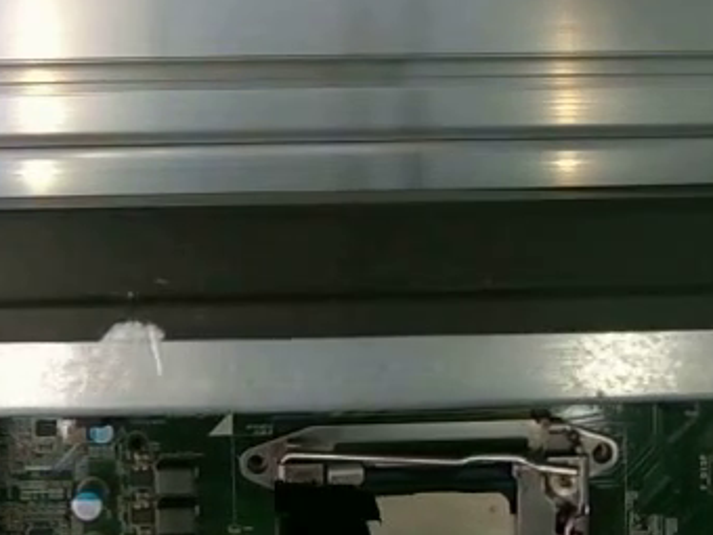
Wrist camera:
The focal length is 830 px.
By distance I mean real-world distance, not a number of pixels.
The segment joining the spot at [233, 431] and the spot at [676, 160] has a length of 6.3in.
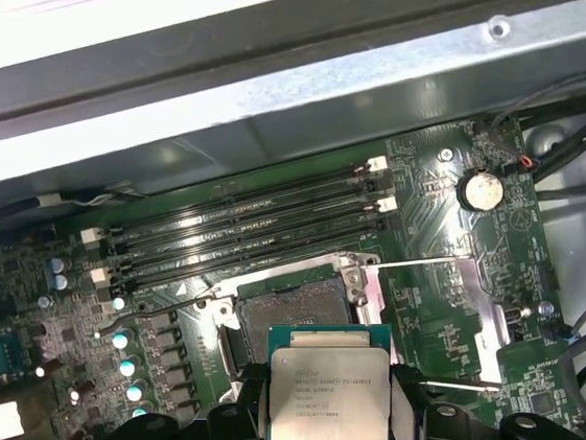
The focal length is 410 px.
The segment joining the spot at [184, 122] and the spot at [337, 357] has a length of 4.0in.
